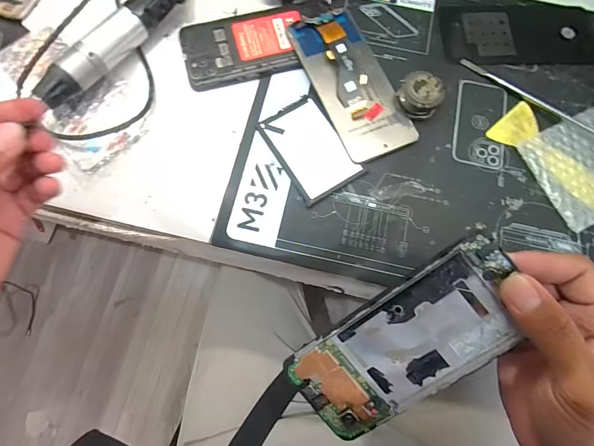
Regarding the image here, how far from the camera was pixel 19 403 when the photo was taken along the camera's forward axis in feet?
3.18

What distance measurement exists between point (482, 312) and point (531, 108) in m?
0.23

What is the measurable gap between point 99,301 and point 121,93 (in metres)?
0.93

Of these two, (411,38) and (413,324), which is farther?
(411,38)

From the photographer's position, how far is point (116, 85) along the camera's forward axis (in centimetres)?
32.6

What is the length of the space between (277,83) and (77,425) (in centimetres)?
110.4

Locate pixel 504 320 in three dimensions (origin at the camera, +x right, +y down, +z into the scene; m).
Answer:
(0.125, 0.058, 0.206)

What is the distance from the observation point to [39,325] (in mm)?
1029

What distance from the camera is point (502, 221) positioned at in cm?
30.0

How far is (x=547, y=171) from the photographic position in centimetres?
30.3

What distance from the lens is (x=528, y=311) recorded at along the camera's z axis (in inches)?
7.30

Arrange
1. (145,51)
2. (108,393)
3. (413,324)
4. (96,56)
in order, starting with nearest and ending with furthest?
(413,324), (96,56), (145,51), (108,393)

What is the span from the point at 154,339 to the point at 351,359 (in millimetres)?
969

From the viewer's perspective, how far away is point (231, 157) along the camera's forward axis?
1.033ft

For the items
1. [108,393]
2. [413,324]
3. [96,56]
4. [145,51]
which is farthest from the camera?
[108,393]

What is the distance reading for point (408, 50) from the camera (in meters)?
0.35

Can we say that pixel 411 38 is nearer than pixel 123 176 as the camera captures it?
No

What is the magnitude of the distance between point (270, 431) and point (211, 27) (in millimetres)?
436

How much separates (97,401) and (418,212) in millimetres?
1084

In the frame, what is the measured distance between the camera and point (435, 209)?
30.3 centimetres

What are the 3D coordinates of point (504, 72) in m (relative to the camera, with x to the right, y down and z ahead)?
(0.208, -0.150, 0.342)

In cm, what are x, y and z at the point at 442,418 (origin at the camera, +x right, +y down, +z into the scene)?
(17.7, 23.8, 41.8)

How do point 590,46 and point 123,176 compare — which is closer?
point 123,176
